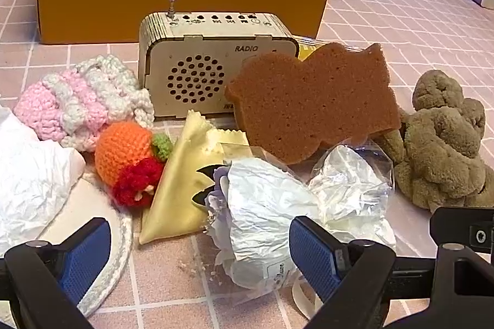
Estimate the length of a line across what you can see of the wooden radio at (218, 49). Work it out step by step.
Real span ≈ 7.7 cm
Edges: (217, 115), (219, 12)
Span in the image = sqrt((219 - 217)^2 + (115 - 12)^2) = 103 px
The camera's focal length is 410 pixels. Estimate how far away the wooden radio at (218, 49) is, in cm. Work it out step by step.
Distance from the camera = focal length * real span / span in the image = 410 * 7.7 / 103 = 30.7 cm
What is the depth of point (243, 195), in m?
0.183
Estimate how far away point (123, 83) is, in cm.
27.9
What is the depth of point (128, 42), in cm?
38.4
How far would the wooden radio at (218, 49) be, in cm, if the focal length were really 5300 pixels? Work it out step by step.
Distance from the camera = focal length * real span / span in the image = 5300 * 7.7 / 103 = 396.2 cm
